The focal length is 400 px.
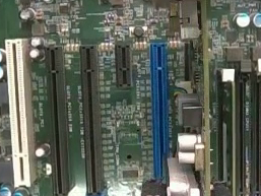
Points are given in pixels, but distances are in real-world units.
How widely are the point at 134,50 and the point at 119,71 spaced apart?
1.8cm

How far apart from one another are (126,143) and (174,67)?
54 mm

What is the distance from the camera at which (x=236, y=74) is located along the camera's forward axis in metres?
0.231

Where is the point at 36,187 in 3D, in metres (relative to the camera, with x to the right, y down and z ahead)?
(-0.057, 0.054, 0.252)

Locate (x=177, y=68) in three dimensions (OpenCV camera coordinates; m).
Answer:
(0.028, -0.018, 0.238)

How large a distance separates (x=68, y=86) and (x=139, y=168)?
6.6 cm

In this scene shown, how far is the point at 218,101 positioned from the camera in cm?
23.9

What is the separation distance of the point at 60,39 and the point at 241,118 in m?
0.118

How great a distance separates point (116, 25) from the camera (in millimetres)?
236

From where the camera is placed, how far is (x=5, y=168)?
24.7cm

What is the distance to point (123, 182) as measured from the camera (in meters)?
0.250

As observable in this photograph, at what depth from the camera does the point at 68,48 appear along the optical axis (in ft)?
0.786

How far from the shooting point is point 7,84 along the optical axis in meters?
0.238

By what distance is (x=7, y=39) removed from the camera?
0.786 ft

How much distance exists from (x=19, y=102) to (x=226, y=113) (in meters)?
0.120

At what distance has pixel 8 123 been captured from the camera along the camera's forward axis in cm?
24.7

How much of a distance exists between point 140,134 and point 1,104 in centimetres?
8.5

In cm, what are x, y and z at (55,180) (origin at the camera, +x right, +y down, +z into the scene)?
(-4.5, 4.9, 24.7)
